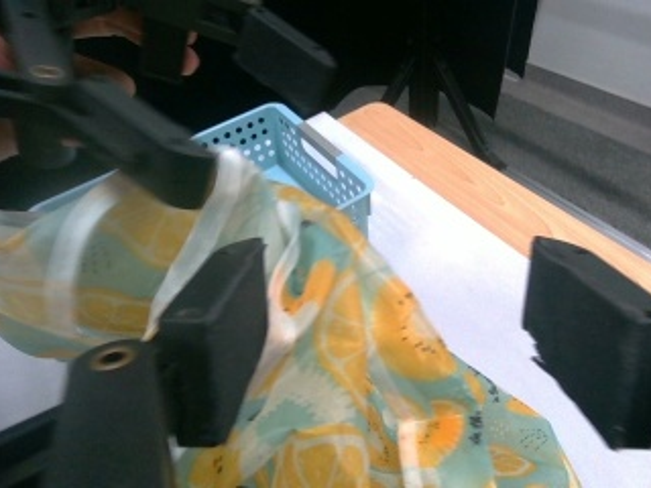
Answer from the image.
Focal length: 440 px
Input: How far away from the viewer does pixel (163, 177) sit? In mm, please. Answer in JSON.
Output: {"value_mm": 126}
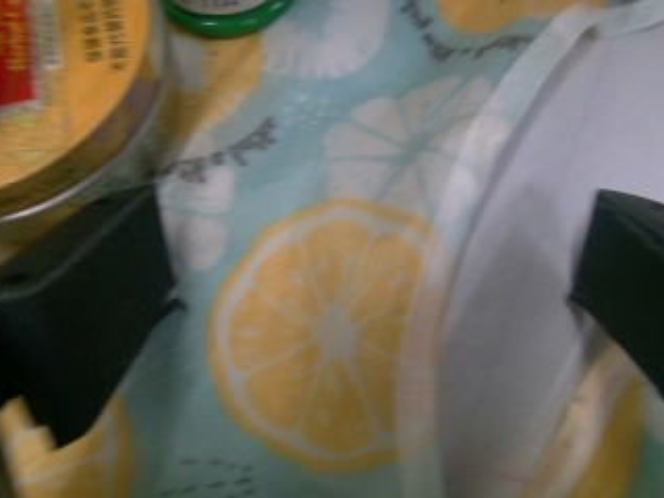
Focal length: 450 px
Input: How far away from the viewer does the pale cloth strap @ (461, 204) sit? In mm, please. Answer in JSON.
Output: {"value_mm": 90}
